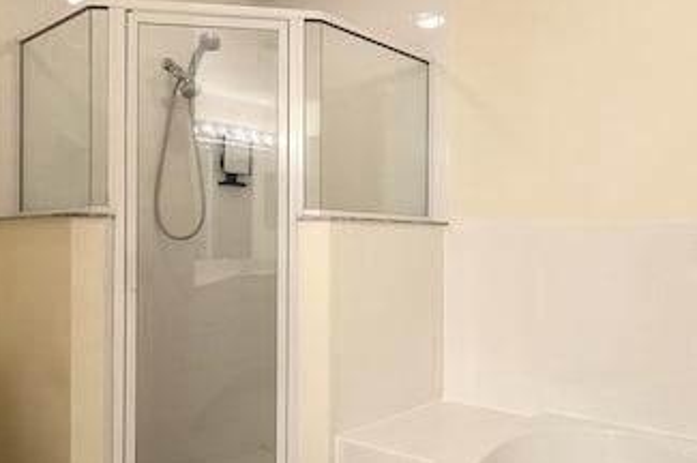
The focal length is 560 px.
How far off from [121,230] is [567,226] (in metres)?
1.45

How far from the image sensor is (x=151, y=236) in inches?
79.1

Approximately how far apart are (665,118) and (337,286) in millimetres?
1167

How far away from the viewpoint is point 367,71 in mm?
2163

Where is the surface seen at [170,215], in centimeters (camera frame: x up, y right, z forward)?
(5, -57, 204)

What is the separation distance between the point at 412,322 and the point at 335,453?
0.52 m

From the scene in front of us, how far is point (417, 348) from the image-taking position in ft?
6.78

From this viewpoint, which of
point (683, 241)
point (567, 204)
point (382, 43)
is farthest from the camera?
point (382, 43)

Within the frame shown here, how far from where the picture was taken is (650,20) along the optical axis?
162cm

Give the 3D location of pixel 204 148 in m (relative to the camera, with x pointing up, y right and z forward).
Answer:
(0.28, -0.46, 2.07)

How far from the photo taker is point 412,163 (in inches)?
88.6

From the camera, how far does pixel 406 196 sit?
7.27ft

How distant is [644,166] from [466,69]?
31.6 inches

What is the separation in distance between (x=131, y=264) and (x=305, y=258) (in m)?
0.54

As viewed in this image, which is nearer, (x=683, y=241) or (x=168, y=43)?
(x=683, y=241)

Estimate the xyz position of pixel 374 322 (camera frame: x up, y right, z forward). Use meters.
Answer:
(-0.32, 0.10, 1.95)

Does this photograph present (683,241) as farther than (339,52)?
No

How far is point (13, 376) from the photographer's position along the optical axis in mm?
2237

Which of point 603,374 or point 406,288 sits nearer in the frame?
point 603,374

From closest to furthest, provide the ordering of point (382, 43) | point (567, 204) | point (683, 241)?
point (683, 241) → point (567, 204) → point (382, 43)

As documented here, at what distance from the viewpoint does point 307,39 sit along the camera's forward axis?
198cm

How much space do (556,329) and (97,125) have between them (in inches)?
65.6

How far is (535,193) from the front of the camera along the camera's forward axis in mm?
1905
